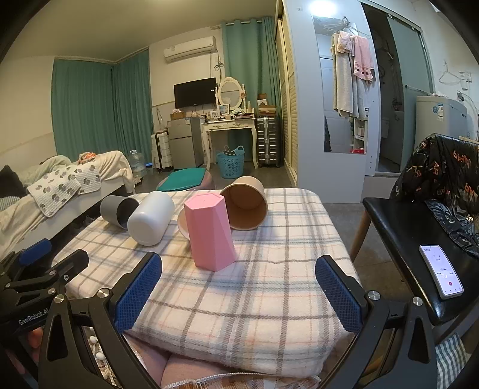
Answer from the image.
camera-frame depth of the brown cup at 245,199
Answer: approximately 38.7 cm
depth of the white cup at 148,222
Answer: approximately 27.5 cm
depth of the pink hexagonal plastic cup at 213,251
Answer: approximately 23.2 cm
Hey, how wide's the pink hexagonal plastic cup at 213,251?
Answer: approximately 5.4 cm
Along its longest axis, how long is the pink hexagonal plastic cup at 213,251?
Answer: approximately 10.7 cm
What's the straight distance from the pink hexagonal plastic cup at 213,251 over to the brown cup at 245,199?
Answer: approximately 17.6 cm
